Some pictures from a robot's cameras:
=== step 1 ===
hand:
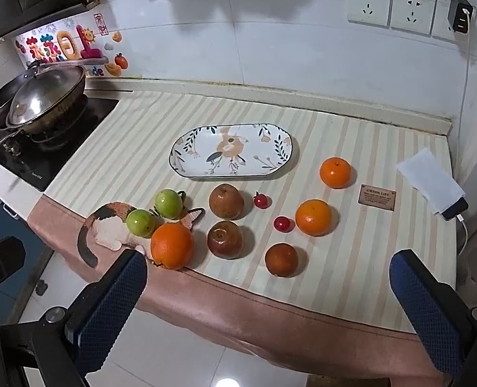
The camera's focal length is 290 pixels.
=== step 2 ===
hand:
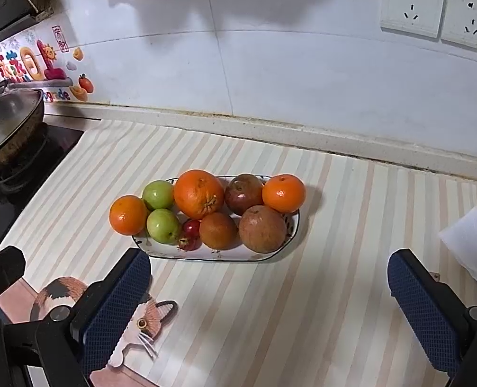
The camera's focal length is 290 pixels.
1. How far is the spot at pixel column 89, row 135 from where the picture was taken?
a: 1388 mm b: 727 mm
b
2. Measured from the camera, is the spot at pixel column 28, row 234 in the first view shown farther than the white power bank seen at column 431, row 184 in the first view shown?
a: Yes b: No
a
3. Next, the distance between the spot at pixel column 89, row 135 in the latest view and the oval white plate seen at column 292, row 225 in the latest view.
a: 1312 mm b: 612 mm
b
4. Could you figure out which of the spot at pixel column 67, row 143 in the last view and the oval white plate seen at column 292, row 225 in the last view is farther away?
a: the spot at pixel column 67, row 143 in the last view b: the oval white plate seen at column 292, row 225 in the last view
a
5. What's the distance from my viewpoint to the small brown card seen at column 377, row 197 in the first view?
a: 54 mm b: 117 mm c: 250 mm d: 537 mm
d
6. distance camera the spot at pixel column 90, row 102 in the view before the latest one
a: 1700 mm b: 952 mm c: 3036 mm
b
